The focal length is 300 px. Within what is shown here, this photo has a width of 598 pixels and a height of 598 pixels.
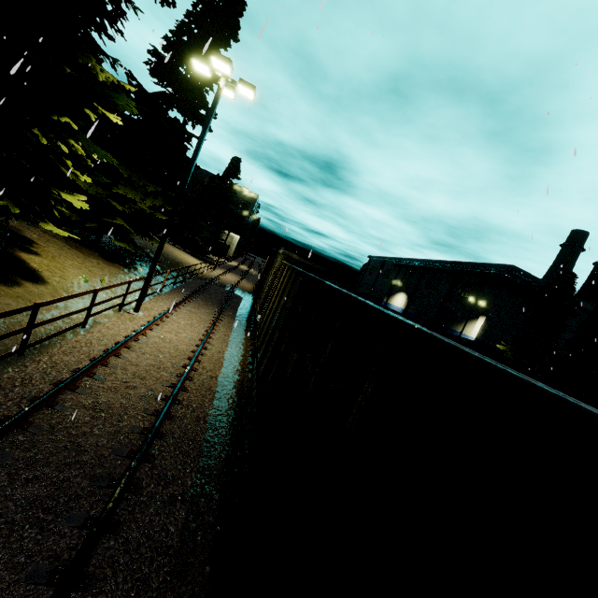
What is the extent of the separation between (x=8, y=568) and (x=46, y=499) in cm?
91

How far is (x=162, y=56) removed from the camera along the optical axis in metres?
15.3

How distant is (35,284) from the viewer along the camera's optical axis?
957 centimetres

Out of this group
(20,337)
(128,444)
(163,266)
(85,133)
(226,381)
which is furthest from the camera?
(163,266)

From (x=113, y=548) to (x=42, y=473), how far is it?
168cm

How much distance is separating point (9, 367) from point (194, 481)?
191 inches

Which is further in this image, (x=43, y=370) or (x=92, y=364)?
(x=92, y=364)

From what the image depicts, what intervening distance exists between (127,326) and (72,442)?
238 inches

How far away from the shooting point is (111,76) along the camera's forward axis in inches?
394

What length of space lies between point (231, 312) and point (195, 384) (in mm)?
10609

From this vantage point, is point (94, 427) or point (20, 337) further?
point (20, 337)

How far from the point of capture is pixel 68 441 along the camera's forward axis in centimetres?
522

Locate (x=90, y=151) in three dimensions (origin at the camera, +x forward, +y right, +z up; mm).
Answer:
(10422, -7279, 5130)

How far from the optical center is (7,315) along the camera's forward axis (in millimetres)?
6094

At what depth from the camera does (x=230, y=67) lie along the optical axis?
1040cm

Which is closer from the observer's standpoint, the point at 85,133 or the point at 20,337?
the point at 20,337

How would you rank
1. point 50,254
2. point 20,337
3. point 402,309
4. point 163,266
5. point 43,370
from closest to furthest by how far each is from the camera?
1. point 43,370
2. point 20,337
3. point 50,254
4. point 163,266
5. point 402,309

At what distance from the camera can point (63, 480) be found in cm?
454

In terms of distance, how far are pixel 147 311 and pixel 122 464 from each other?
8859 mm

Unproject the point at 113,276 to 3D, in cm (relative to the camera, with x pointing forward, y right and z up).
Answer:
(1476, -915, 113)

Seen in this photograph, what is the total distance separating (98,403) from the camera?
6418 mm

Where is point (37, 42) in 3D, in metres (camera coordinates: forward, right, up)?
(7.98, -6.97, 6.85)

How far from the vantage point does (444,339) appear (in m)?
1.70
